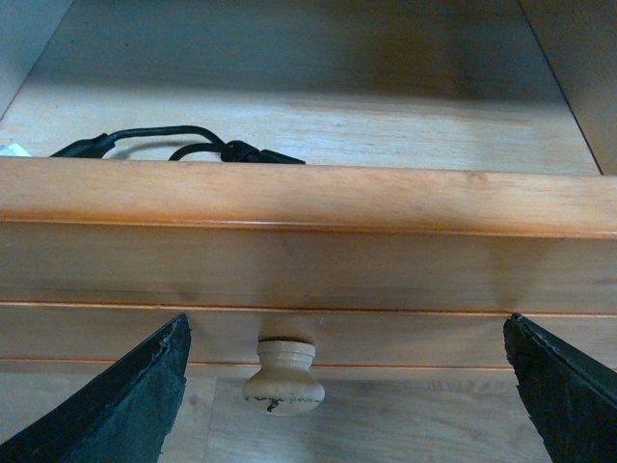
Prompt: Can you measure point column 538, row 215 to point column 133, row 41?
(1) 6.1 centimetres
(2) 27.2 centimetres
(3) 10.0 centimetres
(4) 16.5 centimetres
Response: (2) 27.2 centimetres

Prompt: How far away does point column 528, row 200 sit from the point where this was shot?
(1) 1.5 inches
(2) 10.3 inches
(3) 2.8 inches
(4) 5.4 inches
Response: (3) 2.8 inches

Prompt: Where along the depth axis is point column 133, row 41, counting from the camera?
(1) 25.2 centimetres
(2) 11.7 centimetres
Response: (1) 25.2 centimetres

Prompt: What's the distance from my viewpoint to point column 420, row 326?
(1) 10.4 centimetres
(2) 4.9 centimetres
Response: (1) 10.4 centimetres

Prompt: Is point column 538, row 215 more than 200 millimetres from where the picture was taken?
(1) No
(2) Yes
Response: (1) No

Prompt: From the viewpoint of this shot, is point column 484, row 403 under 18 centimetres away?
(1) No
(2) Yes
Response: (1) No

